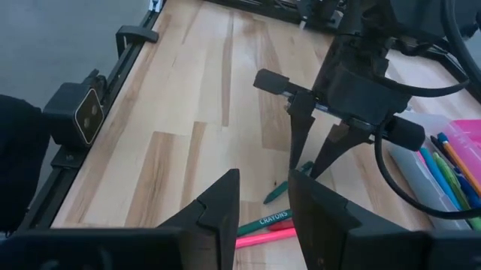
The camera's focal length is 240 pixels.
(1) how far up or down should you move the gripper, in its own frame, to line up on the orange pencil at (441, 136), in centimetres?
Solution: 7.9 centimetres down
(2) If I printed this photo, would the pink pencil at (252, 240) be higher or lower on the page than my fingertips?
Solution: lower
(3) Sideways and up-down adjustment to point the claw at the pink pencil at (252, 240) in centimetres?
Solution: 0.0 centimetres left, 11.1 centimetres down
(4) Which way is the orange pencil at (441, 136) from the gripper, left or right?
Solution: right
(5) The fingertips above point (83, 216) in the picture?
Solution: yes
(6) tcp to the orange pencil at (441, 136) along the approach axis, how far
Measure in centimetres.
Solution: 27.0 centimetres
